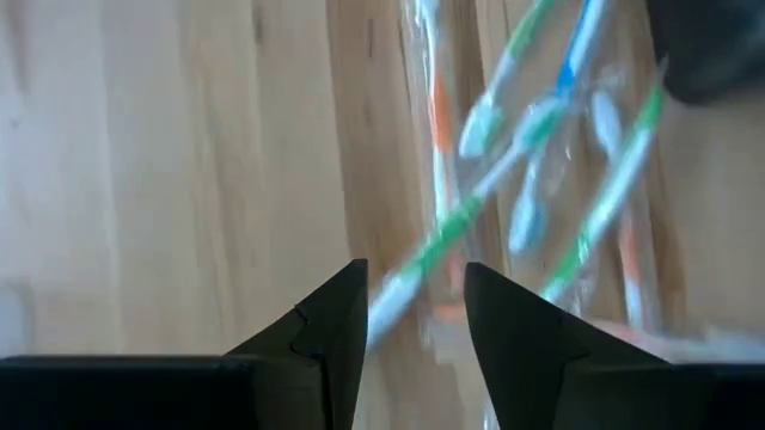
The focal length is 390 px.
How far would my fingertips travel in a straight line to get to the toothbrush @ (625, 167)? About 173 mm.
